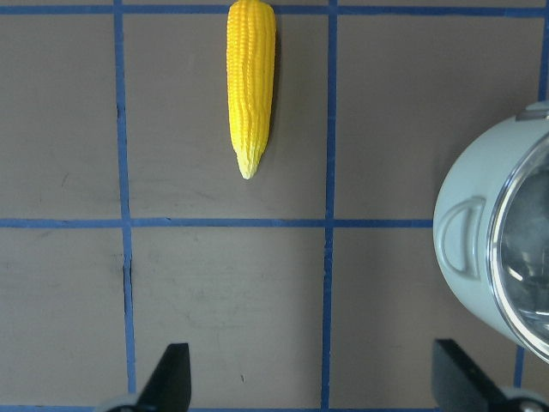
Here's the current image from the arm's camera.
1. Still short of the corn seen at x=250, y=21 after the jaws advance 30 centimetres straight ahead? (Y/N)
N.
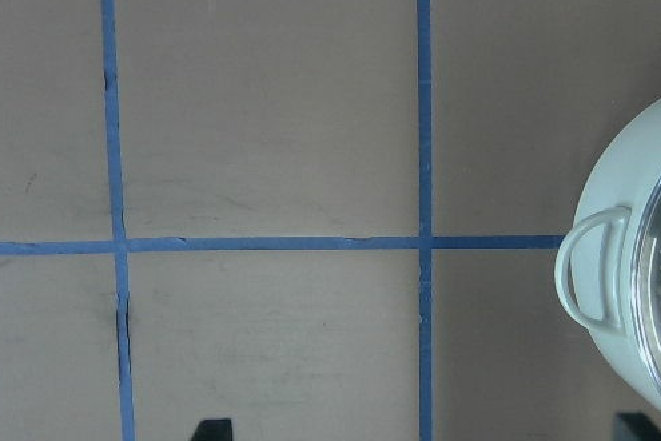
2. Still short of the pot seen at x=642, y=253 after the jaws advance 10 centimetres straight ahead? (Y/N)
Y.
